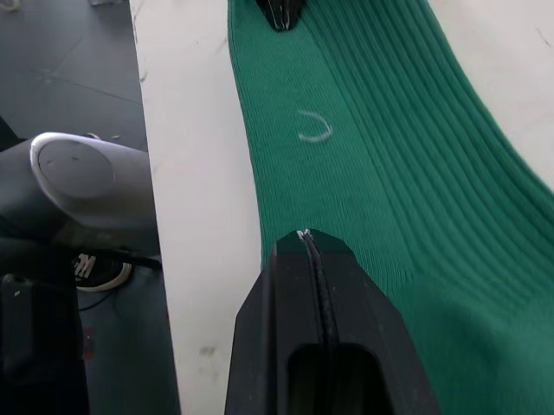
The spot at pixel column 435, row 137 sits 0.110 m from the camera.
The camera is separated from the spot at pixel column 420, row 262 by 0.097 m.
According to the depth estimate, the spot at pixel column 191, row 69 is 0.133 m from the camera.
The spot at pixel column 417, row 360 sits 0.057 m from the camera.
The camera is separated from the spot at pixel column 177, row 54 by 0.137 m.
